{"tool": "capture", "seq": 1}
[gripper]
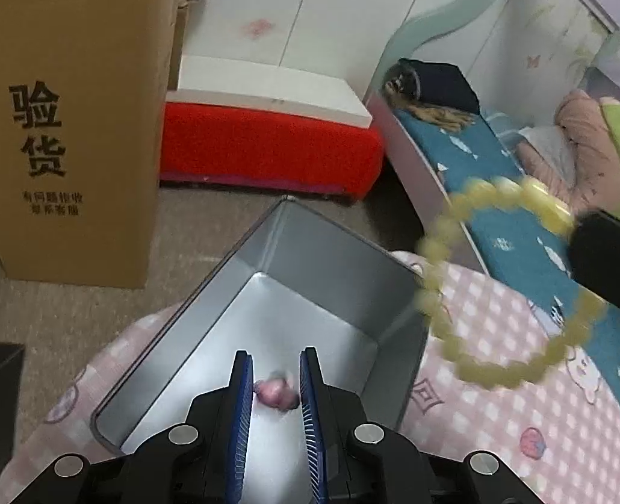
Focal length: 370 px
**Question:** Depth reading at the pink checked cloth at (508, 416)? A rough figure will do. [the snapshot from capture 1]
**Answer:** I'd estimate 23 cm.

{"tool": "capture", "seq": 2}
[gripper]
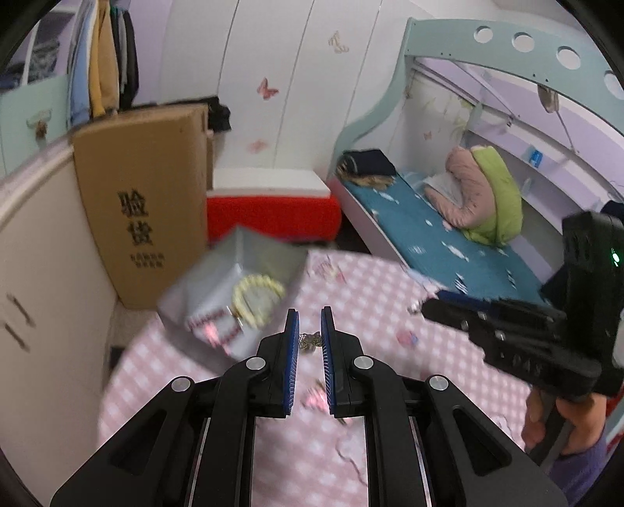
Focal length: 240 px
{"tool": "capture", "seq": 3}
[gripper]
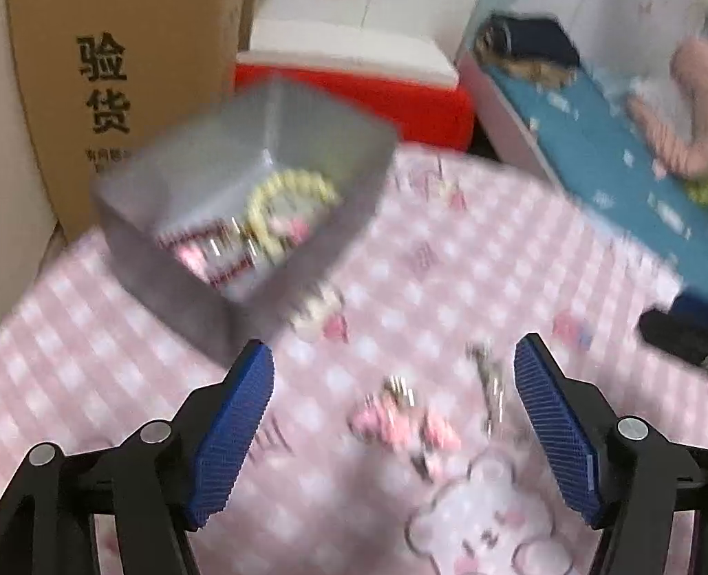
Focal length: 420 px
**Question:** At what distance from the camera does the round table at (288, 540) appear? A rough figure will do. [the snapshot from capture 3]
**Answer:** Its depth is about 16 cm.

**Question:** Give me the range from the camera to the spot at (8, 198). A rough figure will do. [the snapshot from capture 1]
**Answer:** About 62 cm from the camera.

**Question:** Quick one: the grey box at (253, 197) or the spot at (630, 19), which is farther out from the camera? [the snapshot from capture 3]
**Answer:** The spot at (630, 19) sits farther back.

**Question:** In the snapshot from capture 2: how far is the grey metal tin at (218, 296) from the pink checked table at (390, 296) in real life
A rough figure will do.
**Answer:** 23 cm or so.

